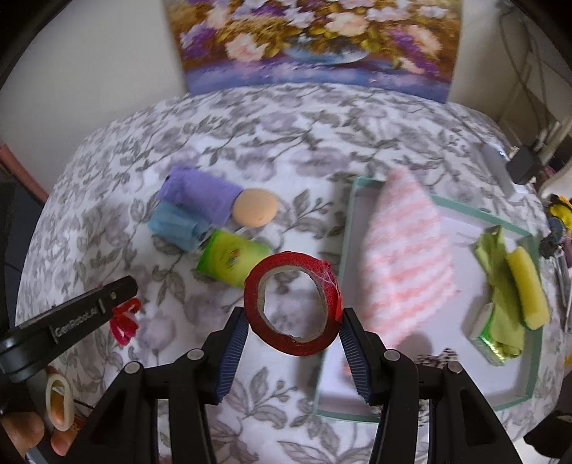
- depth of the point at [198, 365]: 6.5 cm
- the point at [162, 247] depth from viewpoint: 24.7 cm
- farther object (the point at [206, 167] | the point at [275, 267]): the point at [206, 167]
- farther from lens, the point at [454, 339] or the point at [418, 175]: the point at [418, 175]
- viewer distance to the point at [122, 267]: 24.0 cm
